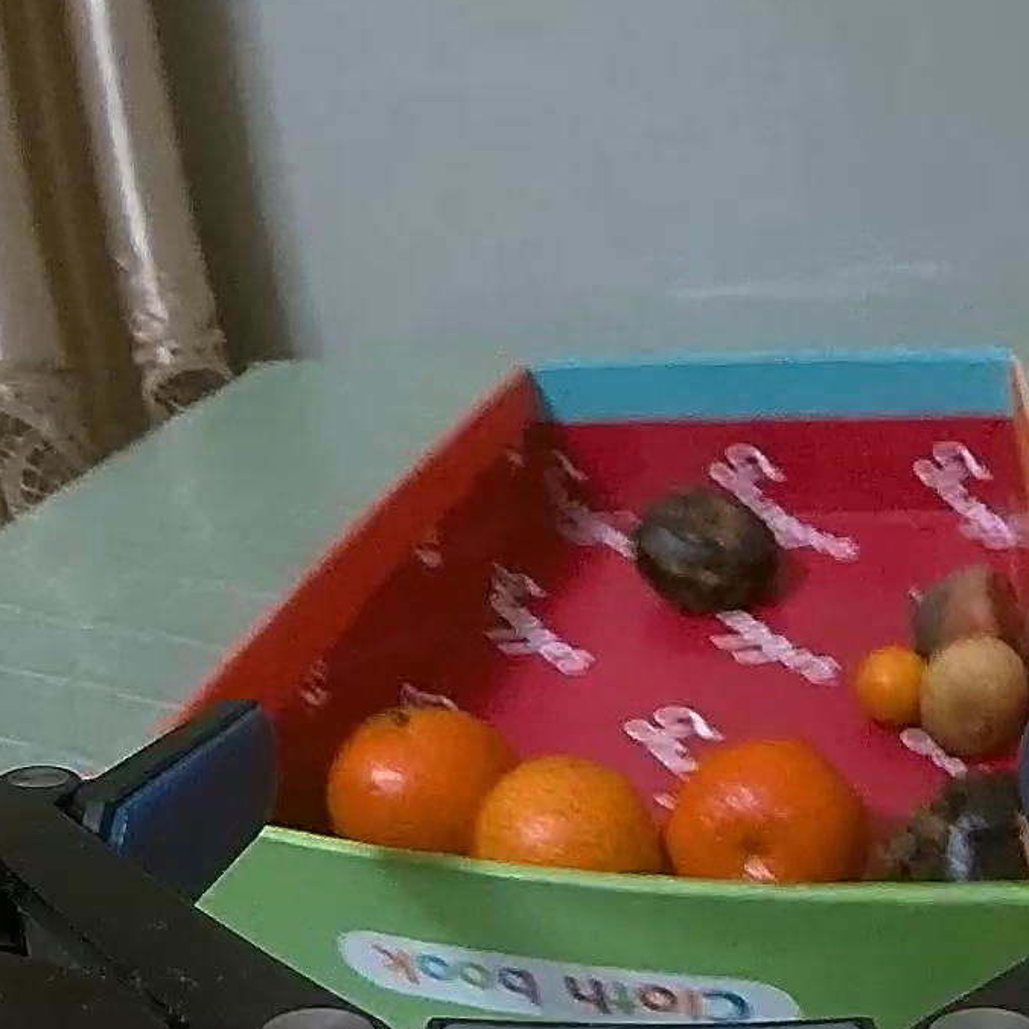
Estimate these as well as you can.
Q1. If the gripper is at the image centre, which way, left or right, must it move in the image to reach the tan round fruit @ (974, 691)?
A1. right

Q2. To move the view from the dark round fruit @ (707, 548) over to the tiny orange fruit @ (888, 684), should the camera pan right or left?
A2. right

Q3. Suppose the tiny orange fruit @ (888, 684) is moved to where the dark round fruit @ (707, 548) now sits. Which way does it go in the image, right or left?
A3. left

